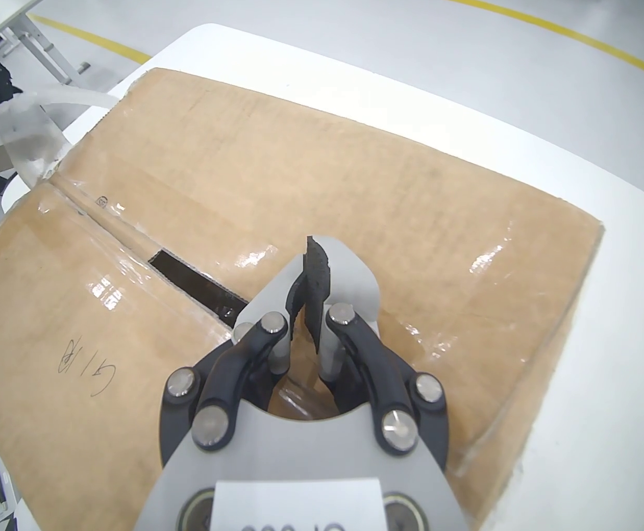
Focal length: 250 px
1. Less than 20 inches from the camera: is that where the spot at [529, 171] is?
Yep.
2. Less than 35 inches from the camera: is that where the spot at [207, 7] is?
Nope.
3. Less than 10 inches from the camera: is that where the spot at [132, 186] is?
Yep.
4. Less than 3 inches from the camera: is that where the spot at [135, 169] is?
Nope.
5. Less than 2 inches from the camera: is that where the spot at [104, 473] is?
Nope.
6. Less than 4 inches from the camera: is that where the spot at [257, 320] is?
Yep.
